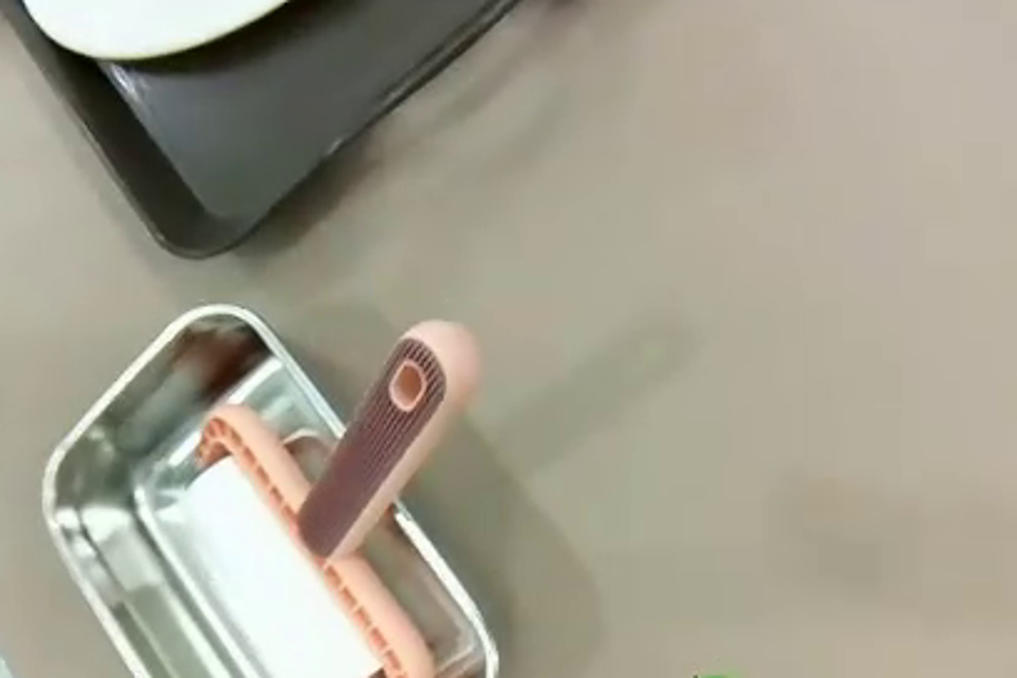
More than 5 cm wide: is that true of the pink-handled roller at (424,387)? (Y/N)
N

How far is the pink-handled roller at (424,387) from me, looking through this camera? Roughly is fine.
24 cm

